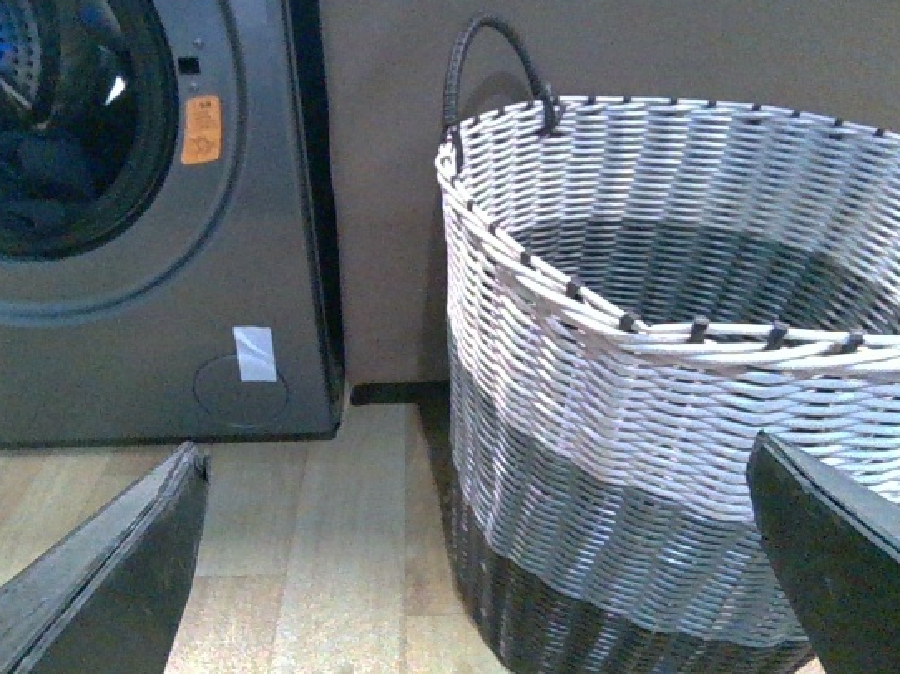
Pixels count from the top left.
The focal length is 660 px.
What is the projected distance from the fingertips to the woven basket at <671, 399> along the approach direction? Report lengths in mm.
That'd be 189 millimeters.
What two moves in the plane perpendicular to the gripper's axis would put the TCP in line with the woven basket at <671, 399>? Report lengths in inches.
Move the gripper 4.9 inches to the right and 5.4 inches down.
